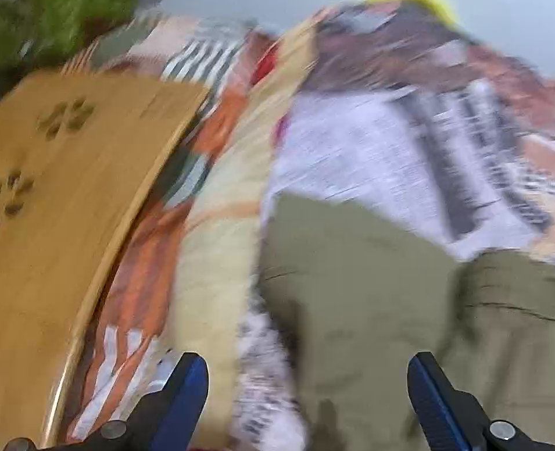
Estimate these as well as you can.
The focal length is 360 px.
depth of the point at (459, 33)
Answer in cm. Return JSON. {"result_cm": 44.2}
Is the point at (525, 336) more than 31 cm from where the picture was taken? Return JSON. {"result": false}
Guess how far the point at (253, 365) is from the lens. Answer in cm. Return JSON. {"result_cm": 19.3}
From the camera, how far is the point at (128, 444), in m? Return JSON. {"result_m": 0.065}
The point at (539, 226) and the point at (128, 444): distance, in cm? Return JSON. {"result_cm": 41.1}
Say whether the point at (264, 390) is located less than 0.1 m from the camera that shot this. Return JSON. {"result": false}
